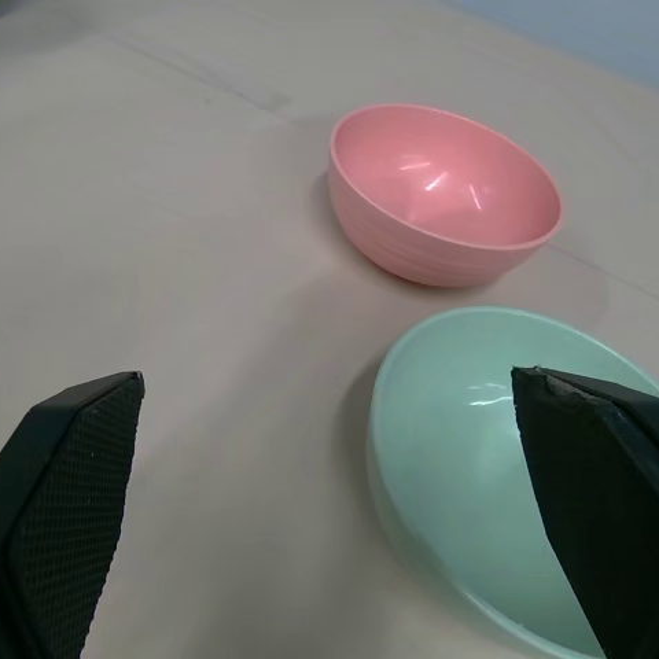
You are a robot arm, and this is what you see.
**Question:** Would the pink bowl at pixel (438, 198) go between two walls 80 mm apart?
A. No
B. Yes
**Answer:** A

